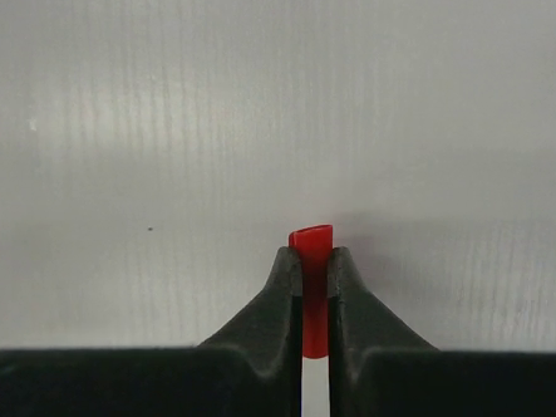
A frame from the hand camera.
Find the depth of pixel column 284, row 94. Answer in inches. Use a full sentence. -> The camera is separated from pixel column 284, row 94 by 6.5 inches.
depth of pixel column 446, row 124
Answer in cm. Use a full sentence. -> Pixel column 446, row 124 has a depth from the camera of 15.5 centimetres.
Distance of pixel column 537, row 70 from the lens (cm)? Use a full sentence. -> Looking through the camera, pixel column 537, row 70 is about 14.6 centimetres away.
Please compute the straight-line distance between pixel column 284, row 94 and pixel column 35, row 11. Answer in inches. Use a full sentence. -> The actual distance between pixel column 284, row 94 and pixel column 35, row 11 is close to 3.6 inches.
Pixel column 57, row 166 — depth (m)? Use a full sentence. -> The estimated depth of pixel column 57, row 166 from the camera is 0.186 metres.
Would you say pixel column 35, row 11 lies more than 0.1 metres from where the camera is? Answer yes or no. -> Yes.
